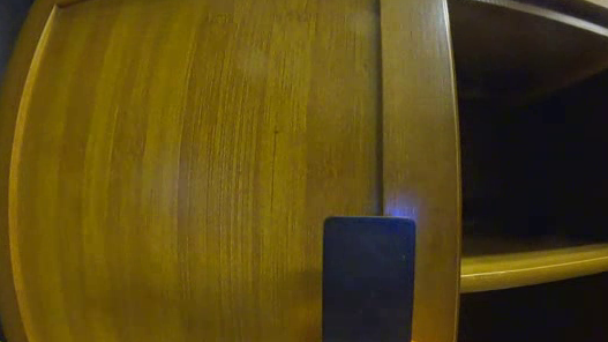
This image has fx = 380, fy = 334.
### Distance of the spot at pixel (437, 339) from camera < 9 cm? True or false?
False.

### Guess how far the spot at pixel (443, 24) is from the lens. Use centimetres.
15.0 cm.

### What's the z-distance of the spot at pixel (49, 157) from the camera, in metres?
0.174 m.

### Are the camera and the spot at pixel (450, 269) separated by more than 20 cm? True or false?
False.

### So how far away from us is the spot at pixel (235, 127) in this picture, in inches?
6.3 in.

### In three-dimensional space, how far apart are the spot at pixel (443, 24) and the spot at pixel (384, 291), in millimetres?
134 mm.

